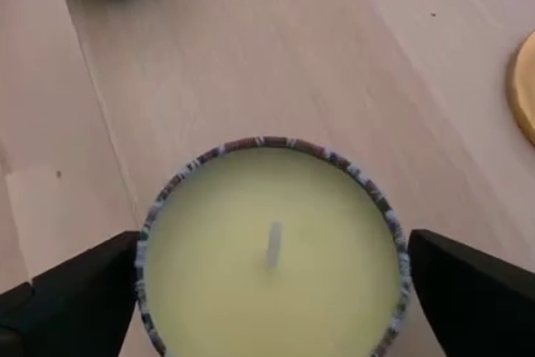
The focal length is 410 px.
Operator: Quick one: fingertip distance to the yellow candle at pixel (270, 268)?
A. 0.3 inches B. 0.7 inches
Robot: B
